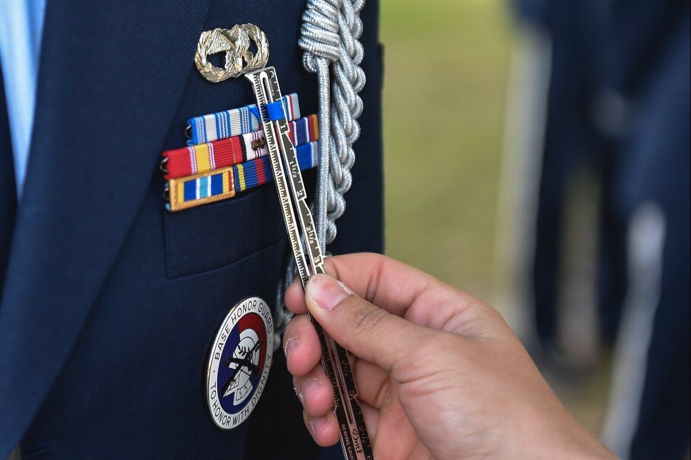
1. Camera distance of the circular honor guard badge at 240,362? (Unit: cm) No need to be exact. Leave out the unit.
38
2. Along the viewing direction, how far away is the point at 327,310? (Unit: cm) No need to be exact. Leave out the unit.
38
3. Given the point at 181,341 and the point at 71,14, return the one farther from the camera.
point at 181,341
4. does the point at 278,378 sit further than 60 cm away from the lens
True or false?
False
